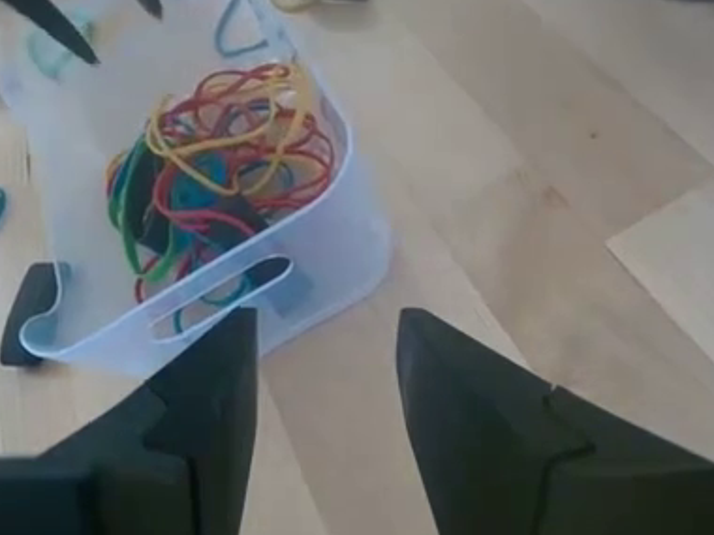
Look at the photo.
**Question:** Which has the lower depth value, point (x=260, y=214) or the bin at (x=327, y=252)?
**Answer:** the bin at (x=327, y=252)

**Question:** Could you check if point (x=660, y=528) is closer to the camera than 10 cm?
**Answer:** yep

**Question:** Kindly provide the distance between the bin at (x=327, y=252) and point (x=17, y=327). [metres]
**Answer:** 0.184 m

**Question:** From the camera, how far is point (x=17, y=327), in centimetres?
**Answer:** 29.3 cm

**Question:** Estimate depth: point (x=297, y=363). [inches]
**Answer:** 10.0 in

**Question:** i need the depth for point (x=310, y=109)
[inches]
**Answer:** 12.2 in

